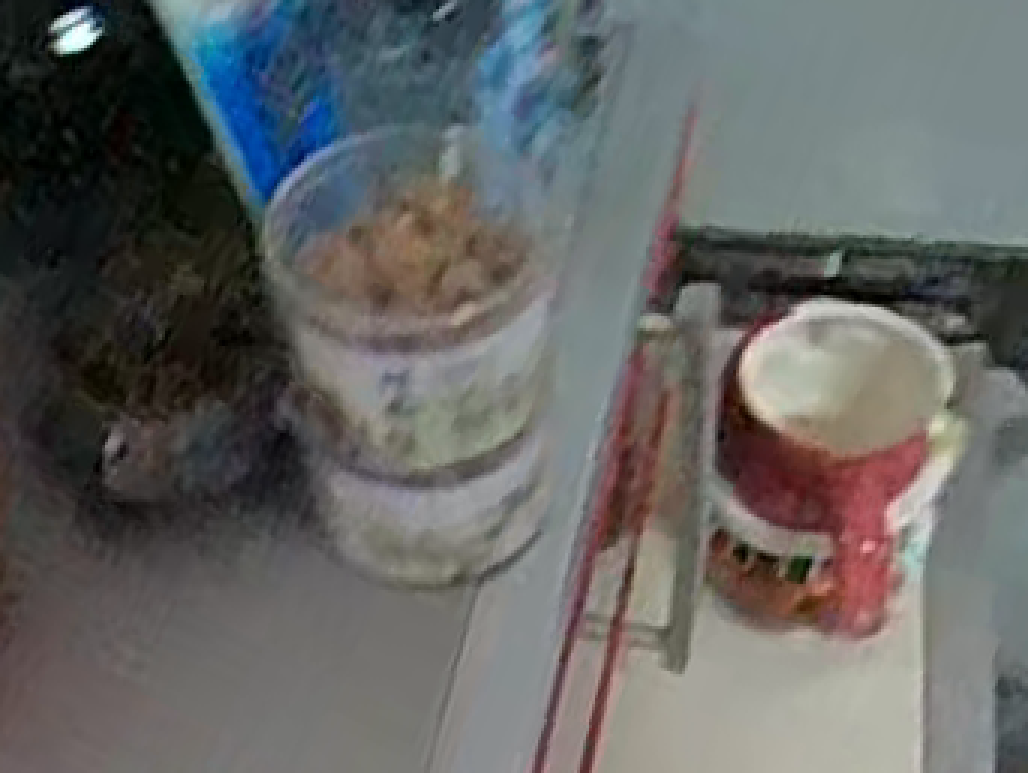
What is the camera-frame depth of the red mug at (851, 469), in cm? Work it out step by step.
Edges: (838, 299), (838, 638)
Physical size parallel to the image plane ≈ 15.4 cm
Size in the image = 638 − 299 = 339 px
Focal length ≈ 1850 px
Distance = focal length × physical size ÷ size in the image = 1850 × 15.4 ÷ 339 = 84.0 cm
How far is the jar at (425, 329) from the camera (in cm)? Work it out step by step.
Edges: (384, 130), (474, 584)
Physical size parallel to the image plane ≈ 13.1 cm
Size in the image = √((474 − 384)² + (584 − 130)²) = 463 px
Distance = focal length × physical size ÷ size in the image = 1850 × 13.1 ÷ 463 = 52.3 cm
